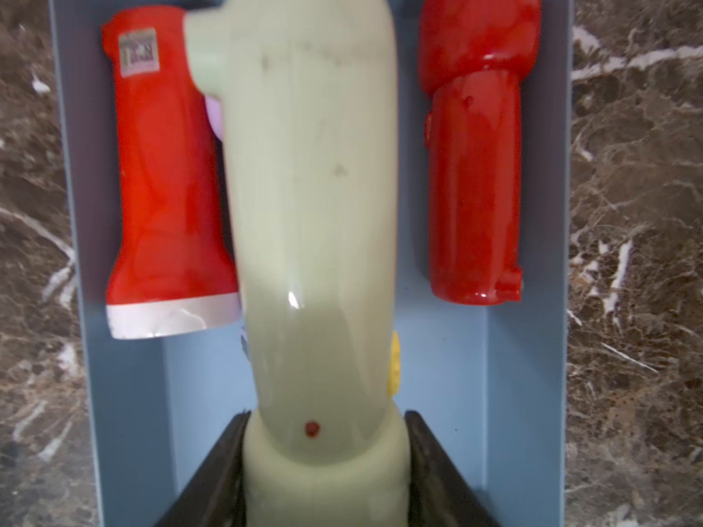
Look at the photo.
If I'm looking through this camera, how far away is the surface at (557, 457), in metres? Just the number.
0.132

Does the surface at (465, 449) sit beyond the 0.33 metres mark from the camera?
No

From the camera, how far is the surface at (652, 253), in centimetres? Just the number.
18.2

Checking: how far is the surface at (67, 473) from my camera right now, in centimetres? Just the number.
13.9

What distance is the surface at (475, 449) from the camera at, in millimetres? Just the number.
172

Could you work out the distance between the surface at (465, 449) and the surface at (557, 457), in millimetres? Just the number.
49

